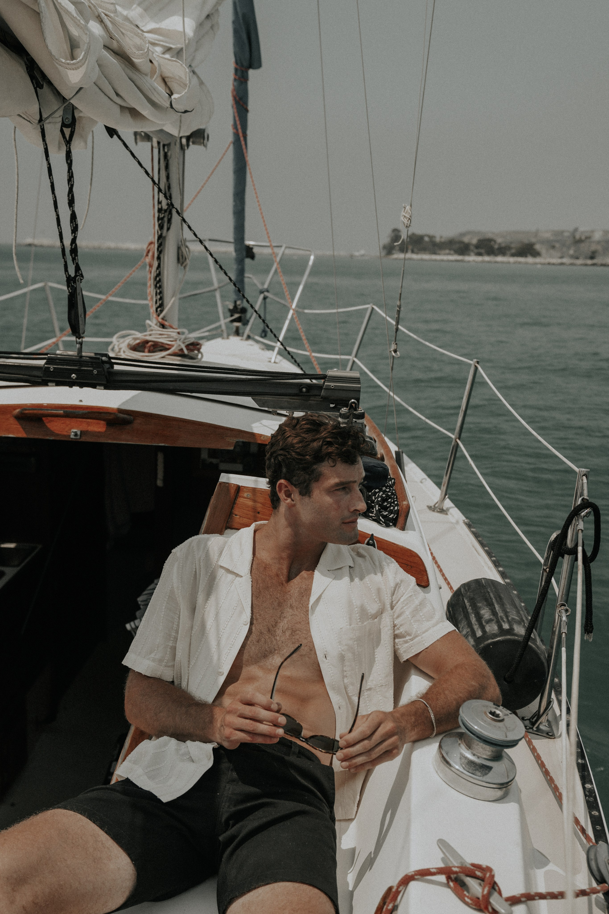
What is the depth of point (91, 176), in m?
2.88
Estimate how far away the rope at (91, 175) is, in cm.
290.0
